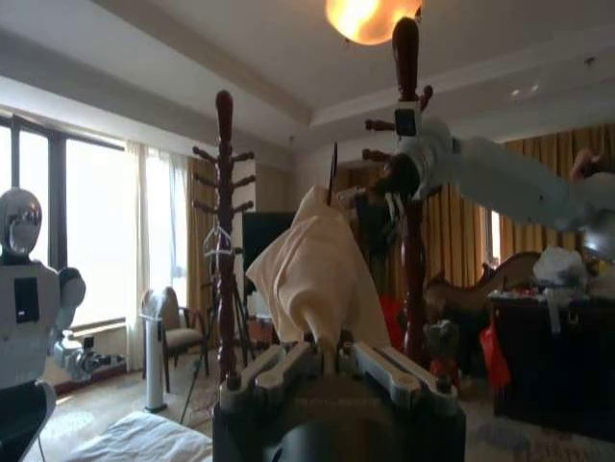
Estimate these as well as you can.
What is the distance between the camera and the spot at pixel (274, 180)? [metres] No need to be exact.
5.6

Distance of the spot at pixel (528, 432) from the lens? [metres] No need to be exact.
2.6

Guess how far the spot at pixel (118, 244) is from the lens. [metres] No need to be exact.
4.3

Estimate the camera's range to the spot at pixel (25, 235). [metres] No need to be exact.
1.3

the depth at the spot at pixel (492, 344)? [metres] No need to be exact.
2.8

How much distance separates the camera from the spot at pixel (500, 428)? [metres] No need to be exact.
2.7

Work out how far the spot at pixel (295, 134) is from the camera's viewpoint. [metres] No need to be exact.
4.7

